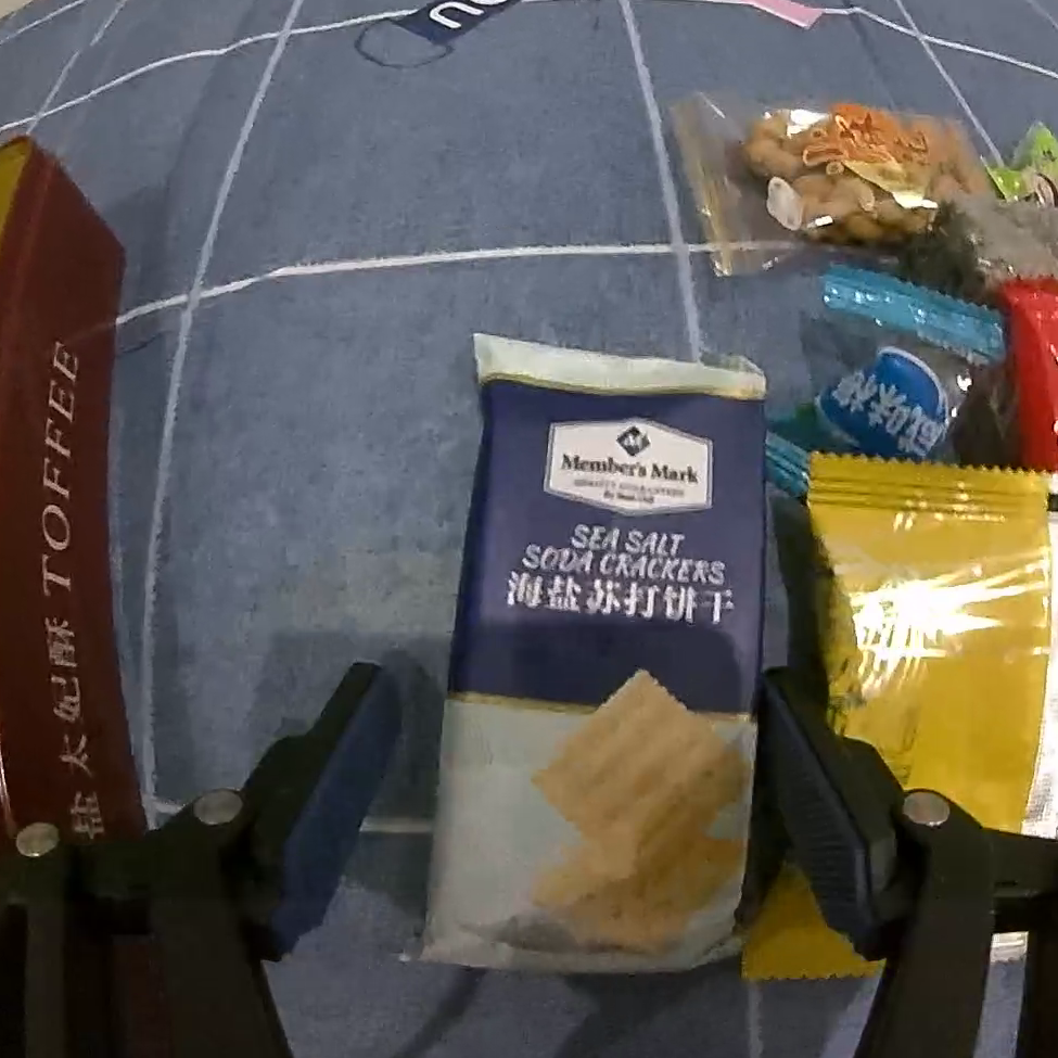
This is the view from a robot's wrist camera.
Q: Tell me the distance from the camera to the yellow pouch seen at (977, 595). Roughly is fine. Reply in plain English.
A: The yellow pouch seen at (977, 595) is at a depth of 10 centimeters.
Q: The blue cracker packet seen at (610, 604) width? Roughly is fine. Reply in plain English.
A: The physical width of the blue cracker packet seen at (610, 604) comes out to 5 centimeters.
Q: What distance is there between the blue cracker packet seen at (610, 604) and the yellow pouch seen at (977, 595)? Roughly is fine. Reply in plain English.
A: The distance of the blue cracker packet seen at (610, 604) from the yellow pouch seen at (977, 595) is about 7 centimeters.
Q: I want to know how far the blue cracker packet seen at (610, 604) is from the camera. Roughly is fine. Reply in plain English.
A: The blue cracker packet seen at (610, 604) sits 11 centimeters from the camera.
